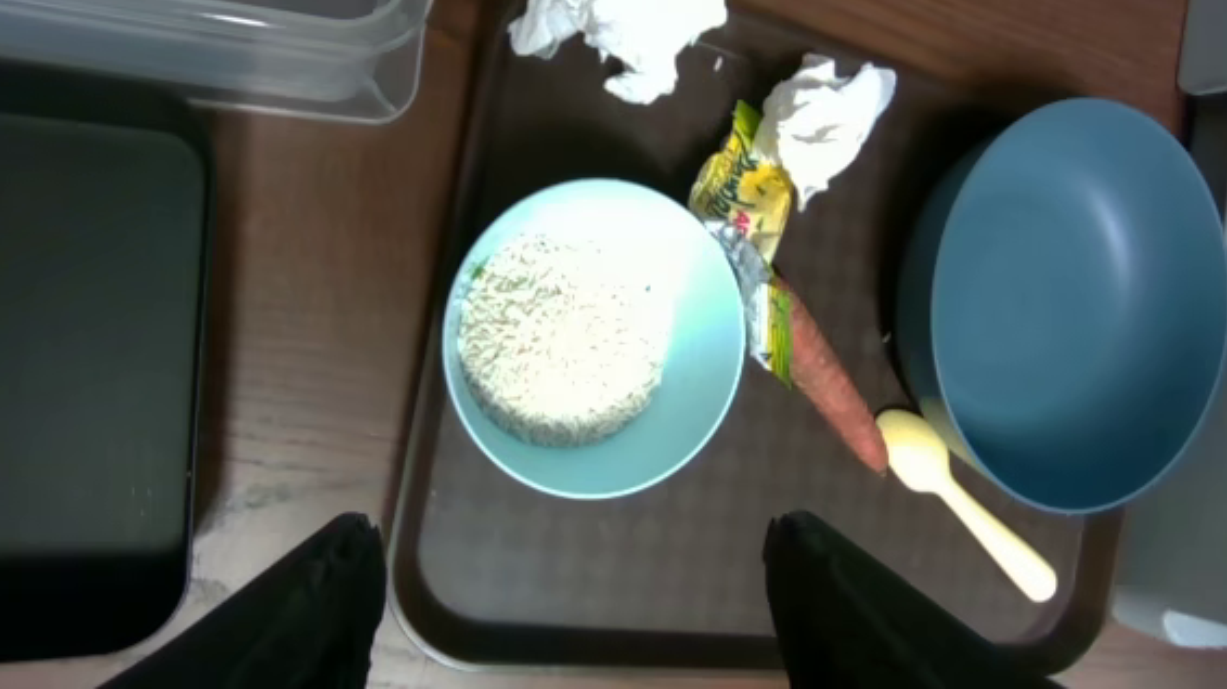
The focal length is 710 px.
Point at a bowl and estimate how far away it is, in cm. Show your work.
Position in the image: (599, 471)
Edges: (593, 180), (593, 497)
Apparent span = 497 - 180 = 317 px
Physical span ≈ 11.9 cm
Depth = focal length · physical span / apparent span = 710 · 11.9 / 317 = 26.7 cm
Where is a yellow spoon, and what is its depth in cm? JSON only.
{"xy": [918, 449], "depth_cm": 35.1}
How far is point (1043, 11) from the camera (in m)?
0.389
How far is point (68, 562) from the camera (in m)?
0.252
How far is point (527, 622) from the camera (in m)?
0.306
